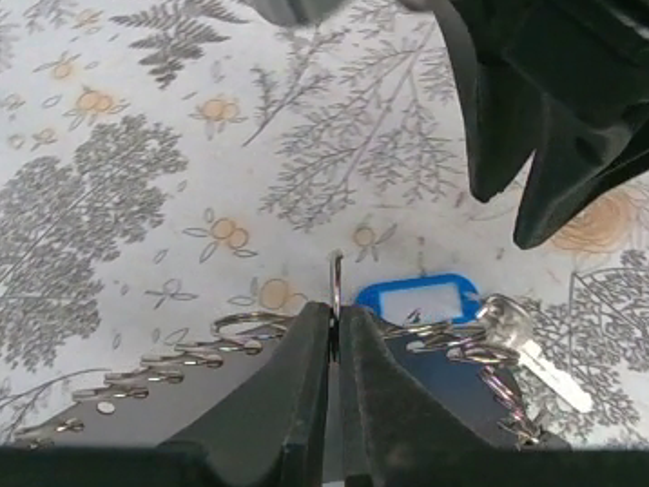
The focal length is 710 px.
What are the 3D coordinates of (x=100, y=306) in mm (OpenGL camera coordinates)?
(-89, -25, -283)

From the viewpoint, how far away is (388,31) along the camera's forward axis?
32.6 centimetres

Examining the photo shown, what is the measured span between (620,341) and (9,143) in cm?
27.1

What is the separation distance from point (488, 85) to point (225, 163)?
15.6 cm

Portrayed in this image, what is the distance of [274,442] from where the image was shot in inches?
3.12

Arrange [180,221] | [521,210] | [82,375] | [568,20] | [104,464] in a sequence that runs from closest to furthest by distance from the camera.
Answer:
[104,464] < [568,20] < [521,210] < [82,375] < [180,221]

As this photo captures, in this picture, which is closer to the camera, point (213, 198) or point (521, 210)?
point (521, 210)

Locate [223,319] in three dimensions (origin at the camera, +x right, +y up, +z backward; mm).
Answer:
(-39, -29, -275)

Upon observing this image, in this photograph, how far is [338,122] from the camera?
30.8 centimetres

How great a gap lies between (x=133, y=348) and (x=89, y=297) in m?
0.029

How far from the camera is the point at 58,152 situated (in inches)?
12.40

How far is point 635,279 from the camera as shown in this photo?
266 mm

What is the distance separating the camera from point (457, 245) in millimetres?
279

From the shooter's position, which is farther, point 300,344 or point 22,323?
point 22,323

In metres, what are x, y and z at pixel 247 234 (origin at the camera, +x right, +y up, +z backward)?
(-0.031, 0.004, -0.290)

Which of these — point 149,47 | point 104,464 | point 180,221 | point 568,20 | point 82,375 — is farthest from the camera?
point 149,47

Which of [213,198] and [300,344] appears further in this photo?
[213,198]

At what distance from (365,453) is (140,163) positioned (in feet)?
0.840

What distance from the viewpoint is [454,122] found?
302 mm

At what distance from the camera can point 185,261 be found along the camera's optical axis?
0.288 meters

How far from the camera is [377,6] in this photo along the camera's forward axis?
0.332 meters

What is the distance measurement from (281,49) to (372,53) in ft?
0.139

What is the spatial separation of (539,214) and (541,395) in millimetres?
89
